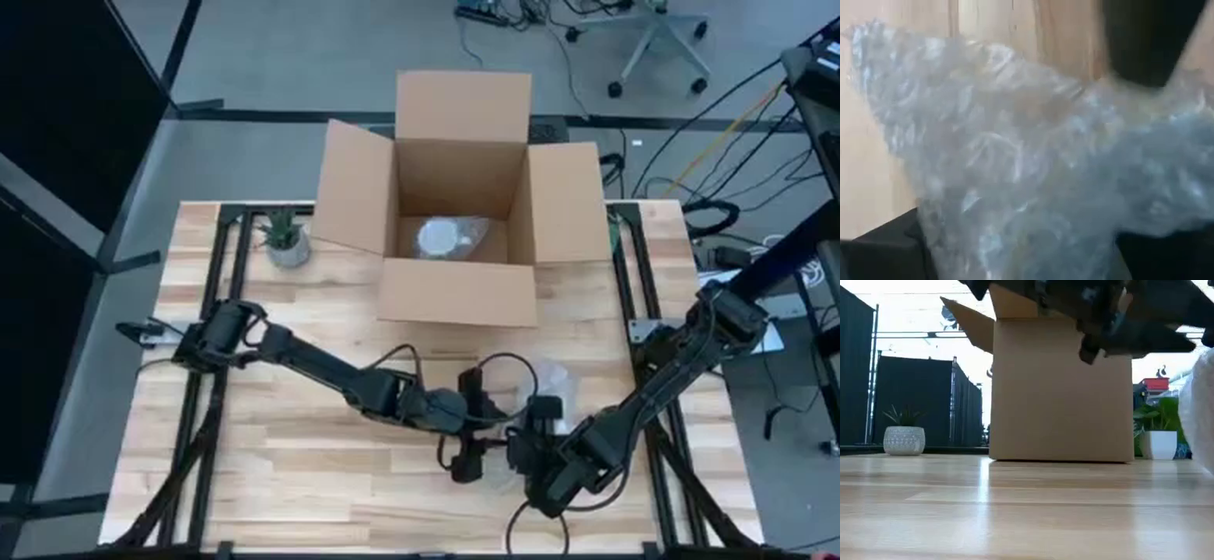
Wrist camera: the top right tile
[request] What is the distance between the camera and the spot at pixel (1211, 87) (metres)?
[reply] Close to 0.190 metres.
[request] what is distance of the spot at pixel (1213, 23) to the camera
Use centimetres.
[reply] About 19.3 centimetres.
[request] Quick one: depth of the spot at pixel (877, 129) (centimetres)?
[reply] Estimated at 15.2 centimetres.
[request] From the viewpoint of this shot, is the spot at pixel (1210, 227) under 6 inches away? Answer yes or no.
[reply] yes
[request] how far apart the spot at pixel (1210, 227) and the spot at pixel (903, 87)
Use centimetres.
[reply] I get 15.9 centimetres.
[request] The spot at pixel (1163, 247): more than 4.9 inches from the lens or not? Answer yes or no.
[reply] no
